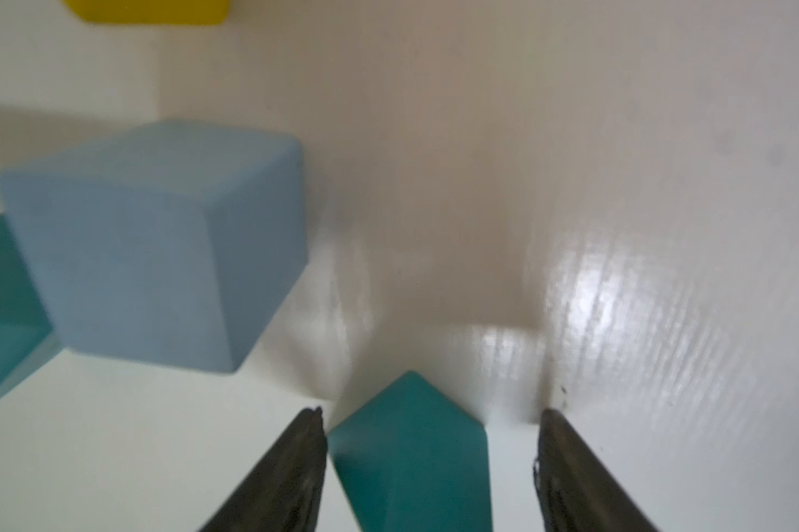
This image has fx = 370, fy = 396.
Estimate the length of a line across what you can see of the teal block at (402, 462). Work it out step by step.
Actual size ~ 3.7 cm
Edge pixels: (335, 466), (487, 458)
Size in pixels = sqrt((487 - 335)**2 + (466 - 458)**2) = 152 px
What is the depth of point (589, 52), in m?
0.06
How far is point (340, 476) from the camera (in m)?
0.09
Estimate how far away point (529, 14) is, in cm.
5.9
